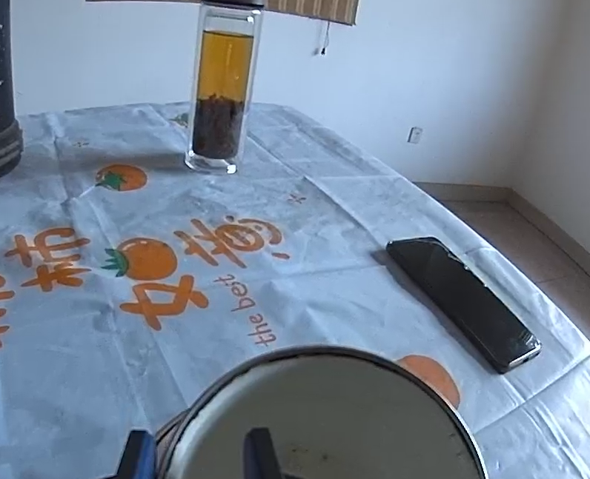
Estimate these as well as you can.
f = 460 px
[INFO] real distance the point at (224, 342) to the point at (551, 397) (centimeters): 26.3
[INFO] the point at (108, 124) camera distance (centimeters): 57.2
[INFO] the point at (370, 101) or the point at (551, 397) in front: point at (551, 397)
